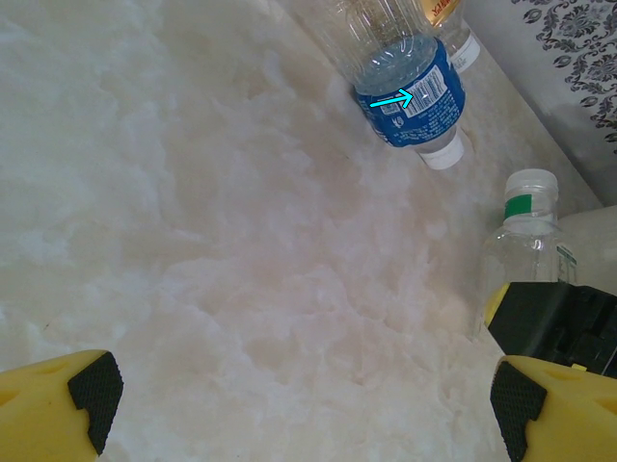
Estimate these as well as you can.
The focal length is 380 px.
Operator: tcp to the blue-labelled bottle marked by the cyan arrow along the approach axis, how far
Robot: ~17.4 cm
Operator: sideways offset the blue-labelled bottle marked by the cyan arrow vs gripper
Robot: right: 6.4 cm
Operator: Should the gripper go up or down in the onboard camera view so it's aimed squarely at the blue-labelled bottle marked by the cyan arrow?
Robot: up
